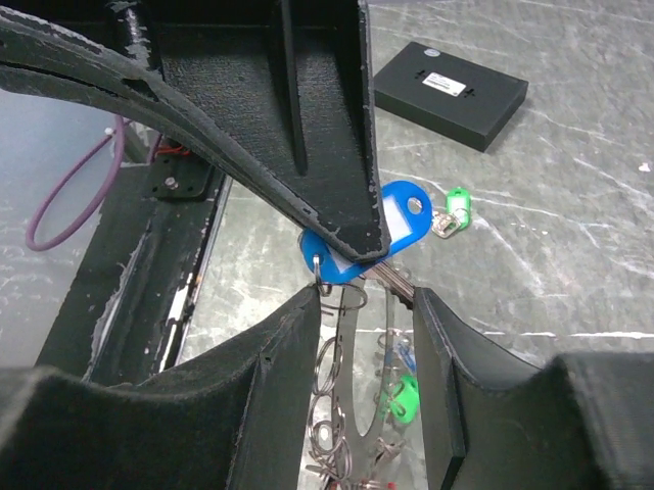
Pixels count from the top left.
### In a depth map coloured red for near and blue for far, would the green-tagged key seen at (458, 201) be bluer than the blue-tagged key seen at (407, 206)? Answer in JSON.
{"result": "yes"}

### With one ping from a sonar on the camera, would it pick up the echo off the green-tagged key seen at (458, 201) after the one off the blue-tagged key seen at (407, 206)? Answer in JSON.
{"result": "yes"}

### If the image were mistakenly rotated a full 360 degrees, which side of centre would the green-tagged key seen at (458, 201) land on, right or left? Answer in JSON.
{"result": "right"}

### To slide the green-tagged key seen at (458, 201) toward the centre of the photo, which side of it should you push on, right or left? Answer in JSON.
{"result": "right"}

